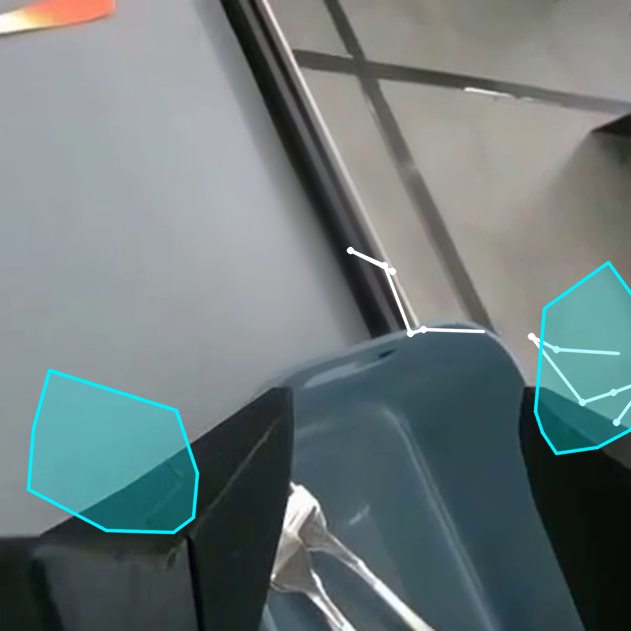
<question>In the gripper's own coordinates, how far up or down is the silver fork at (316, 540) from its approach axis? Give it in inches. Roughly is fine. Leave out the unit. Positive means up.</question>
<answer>-5</answer>
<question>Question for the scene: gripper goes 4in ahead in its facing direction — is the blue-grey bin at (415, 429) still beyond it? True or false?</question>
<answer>true</answer>
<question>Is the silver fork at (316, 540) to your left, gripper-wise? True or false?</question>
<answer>true</answer>
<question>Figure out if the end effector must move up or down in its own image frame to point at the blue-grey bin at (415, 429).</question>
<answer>down</answer>
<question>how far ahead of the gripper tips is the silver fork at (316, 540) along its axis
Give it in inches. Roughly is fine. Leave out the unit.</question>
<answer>4</answer>
